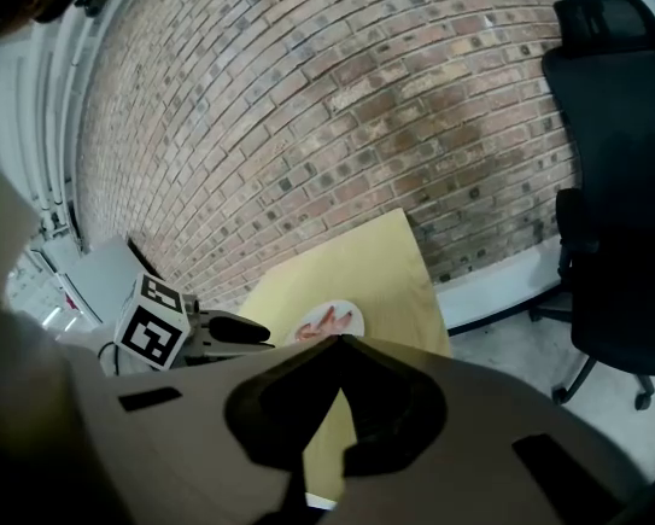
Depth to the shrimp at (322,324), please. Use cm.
31 cm

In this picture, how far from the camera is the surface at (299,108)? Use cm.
41 cm

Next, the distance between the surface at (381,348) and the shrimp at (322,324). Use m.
0.24 m

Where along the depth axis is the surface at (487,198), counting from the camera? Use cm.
43 cm

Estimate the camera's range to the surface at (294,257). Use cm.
72 cm

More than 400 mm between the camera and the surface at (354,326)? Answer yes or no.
no

